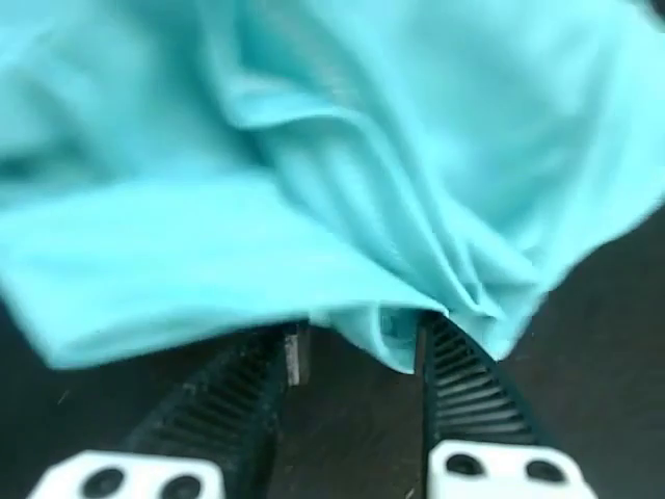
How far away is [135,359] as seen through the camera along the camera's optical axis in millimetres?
159

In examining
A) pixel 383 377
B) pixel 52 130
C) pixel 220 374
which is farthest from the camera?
pixel 383 377

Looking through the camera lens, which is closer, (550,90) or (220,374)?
(220,374)

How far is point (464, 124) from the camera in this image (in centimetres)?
13.5

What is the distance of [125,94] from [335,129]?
5.7 cm

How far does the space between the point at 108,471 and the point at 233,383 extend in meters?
0.029

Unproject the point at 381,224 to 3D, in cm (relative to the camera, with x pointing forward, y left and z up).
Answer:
(13.3, -1.6, 0.5)

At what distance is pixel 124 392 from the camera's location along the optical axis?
163 mm

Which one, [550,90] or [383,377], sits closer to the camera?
[550,90]

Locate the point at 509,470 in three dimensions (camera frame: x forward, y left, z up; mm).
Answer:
(75, -29, -36)

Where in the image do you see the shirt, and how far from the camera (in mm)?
[313,156], 131 mm

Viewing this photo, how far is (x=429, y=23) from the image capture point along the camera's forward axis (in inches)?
4.85

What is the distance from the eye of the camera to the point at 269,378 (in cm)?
10.2

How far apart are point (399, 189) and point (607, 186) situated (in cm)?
6.0

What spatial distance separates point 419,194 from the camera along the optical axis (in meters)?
0.132

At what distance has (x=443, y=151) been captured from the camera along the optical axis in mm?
136

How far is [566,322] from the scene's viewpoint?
160 mm

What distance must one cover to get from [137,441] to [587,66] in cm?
13.9
